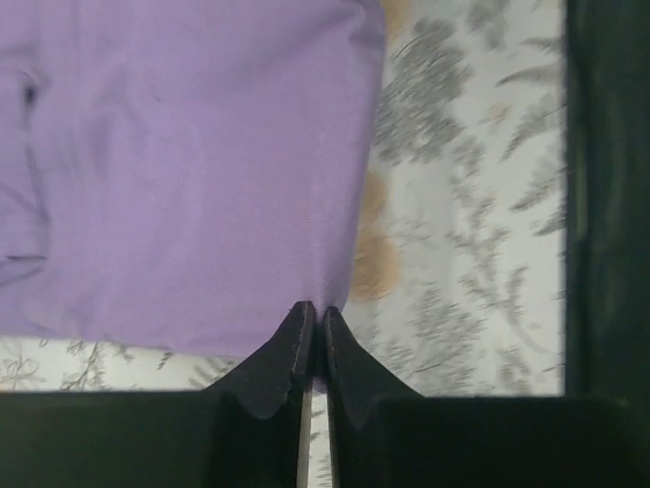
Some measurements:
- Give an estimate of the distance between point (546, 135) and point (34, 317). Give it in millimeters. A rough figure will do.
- 311 mm.
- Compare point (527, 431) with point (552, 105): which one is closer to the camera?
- Point (527, 431).
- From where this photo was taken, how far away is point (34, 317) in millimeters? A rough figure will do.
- 254 mm.
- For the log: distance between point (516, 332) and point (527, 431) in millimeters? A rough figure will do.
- 247 mm.
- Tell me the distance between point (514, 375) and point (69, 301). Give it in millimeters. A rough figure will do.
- 257 mm.
